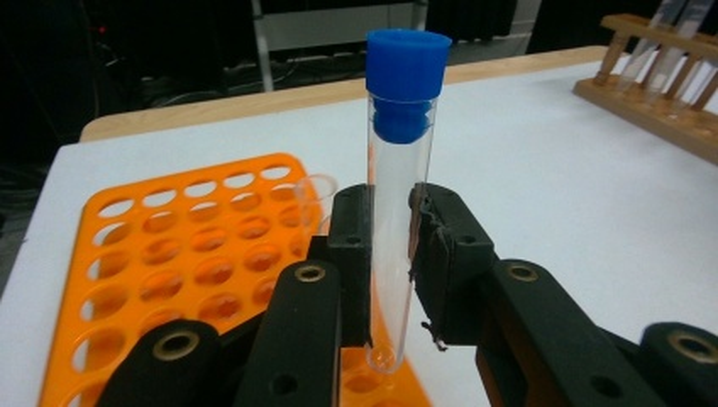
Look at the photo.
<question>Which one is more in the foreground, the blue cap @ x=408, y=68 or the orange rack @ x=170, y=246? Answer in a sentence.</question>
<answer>The blue cap is nearer.</answer>
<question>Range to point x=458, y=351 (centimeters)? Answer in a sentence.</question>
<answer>The depth is 19.2 centimetres.</answer>
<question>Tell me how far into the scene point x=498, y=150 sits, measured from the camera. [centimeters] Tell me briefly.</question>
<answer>Maybe 34.3 centimetres.</answer>
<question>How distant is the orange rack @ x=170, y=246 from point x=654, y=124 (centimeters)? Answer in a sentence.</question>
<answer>My estimate is 44.4 centimetres.</answer>
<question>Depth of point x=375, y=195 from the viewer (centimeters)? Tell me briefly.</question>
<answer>Estimated at 7.4 centimetres.</answer>
